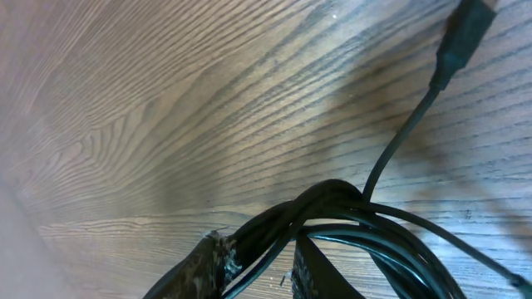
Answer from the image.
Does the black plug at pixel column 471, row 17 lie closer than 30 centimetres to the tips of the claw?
Yes.
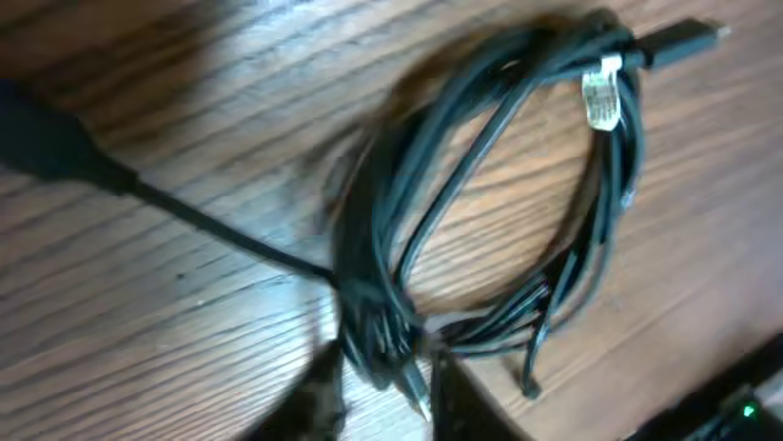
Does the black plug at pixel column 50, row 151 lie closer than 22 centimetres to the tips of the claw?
Yes.
